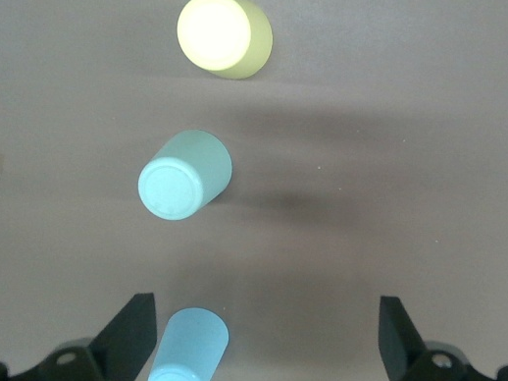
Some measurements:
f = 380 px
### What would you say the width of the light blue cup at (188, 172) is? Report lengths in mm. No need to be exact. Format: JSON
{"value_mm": 62}

